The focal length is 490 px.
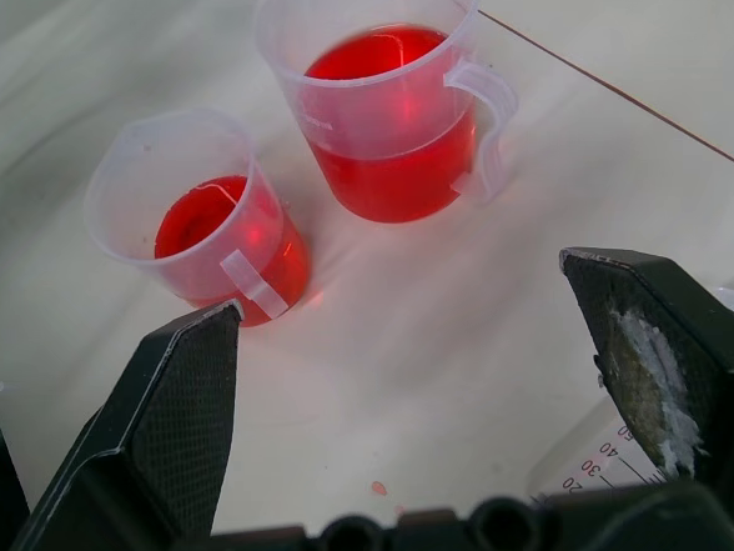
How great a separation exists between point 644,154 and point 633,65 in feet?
0.20

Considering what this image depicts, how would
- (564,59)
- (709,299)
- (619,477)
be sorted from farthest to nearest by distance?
(564,59), (619,477), (709,299)

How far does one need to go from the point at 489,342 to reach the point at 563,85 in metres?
0.16

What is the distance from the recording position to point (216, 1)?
359mm

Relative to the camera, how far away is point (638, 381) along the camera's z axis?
7.6cm

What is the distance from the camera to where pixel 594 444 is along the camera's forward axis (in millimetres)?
200

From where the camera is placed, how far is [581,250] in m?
0.10

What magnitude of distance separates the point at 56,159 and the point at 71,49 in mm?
104

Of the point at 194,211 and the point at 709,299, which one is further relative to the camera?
the point at 194,211

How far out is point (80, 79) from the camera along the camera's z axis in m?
0.35

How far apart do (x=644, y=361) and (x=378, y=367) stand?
16.1cm

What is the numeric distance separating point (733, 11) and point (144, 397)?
36.1 centimetres

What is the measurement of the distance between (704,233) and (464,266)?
0.362 ft

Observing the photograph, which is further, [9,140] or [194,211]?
[9,140]

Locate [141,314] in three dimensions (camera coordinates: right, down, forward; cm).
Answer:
(-12.0, 2.1, 25.9)

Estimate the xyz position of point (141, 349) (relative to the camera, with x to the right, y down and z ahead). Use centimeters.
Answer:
(-3.5, 1.1, 7.5)

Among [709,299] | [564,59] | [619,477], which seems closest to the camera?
[709,299]

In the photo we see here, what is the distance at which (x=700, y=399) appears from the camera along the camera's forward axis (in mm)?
63

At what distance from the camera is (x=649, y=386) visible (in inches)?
2.88

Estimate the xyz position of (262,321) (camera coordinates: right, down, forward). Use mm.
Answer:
(-51, 23, 242)

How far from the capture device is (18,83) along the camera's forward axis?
0.36 metres

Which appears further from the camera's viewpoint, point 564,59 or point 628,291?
point 564,59

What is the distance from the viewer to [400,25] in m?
0.25
